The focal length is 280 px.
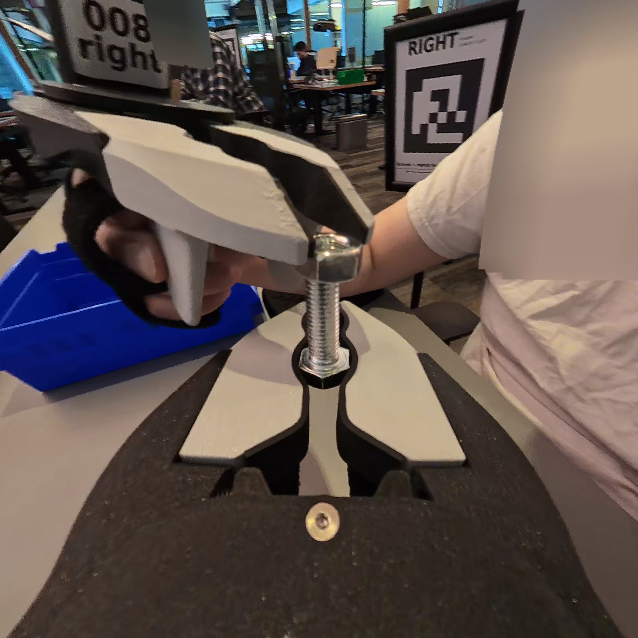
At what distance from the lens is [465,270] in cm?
170.5

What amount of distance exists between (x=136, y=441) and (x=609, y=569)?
1.011ft

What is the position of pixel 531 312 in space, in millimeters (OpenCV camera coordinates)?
(207, -6, 272)

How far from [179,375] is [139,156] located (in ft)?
1.093

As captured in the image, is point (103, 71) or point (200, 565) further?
point (103, 71)

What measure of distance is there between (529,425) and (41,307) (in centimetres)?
61.7

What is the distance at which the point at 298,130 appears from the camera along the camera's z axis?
4.544 m

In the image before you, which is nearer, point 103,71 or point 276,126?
point 103,71

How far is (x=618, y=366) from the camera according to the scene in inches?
9.04

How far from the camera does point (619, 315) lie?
0.225m

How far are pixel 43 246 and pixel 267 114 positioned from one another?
1609 mm

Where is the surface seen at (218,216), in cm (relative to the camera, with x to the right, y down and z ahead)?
(-2.2, -2.3, 6.4)

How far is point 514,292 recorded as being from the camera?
0.291 metres

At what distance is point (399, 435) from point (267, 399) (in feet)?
0.116

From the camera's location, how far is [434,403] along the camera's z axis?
0.076m

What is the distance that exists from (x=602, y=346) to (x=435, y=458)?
10.94 inches

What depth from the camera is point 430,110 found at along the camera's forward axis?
0.602m

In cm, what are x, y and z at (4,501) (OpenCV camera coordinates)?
(-28.4, 16.5, 26.1)

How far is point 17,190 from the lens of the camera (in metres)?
3.704

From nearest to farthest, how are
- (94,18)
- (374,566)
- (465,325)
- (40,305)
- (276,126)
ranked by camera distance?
(374,566), (94,18), (40,305), (465,325), (276,126)

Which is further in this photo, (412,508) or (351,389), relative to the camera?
(351,389)

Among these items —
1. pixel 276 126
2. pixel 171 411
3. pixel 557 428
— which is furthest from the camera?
pixel 276 126

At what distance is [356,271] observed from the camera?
0.072 m
